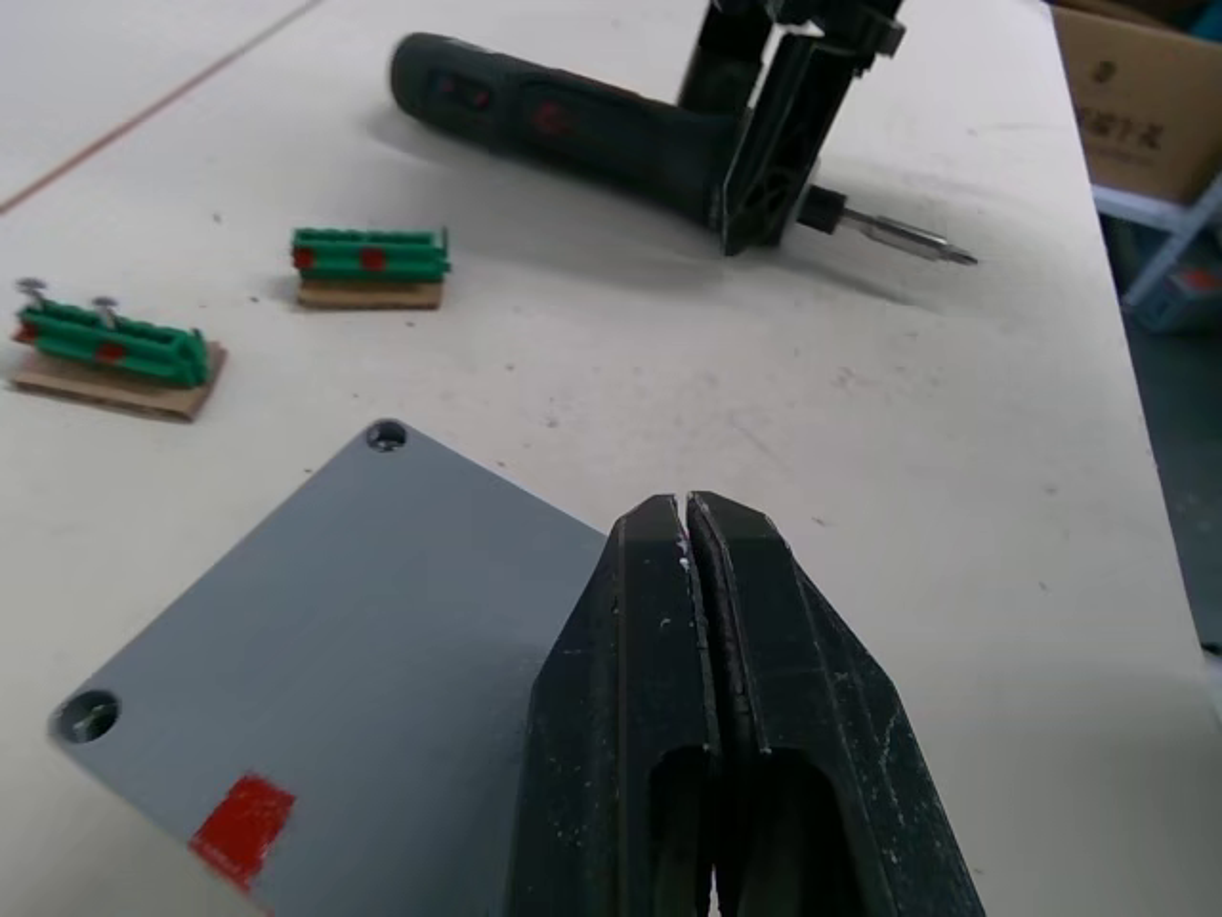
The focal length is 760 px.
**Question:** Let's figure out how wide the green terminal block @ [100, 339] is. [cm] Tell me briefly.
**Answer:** 1.4 cm or so.

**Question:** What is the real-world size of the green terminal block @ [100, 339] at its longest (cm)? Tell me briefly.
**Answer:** That's around 5.0 cm.

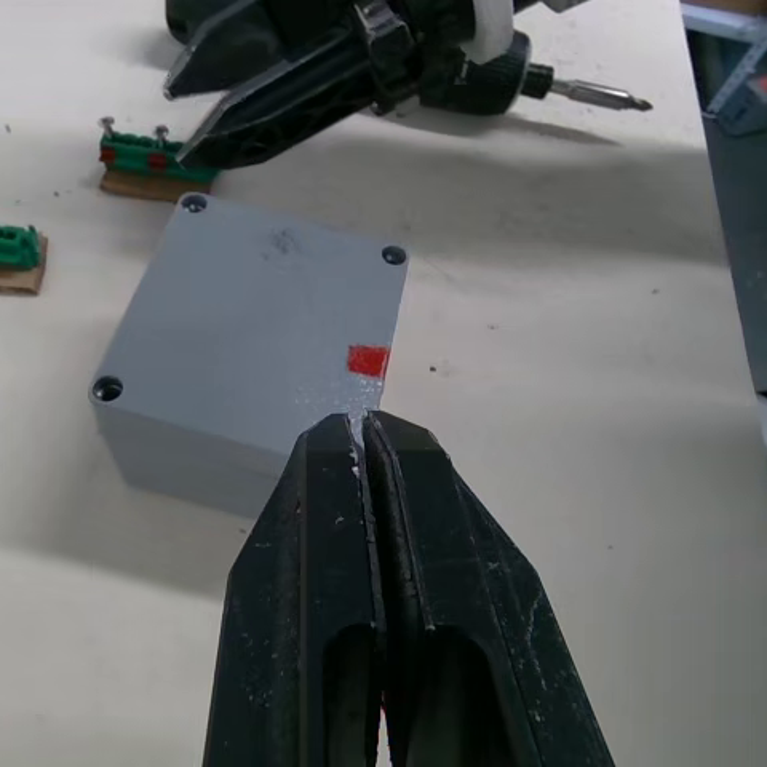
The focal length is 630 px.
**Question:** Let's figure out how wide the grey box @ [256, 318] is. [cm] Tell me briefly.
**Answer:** 7.0 cm or so.

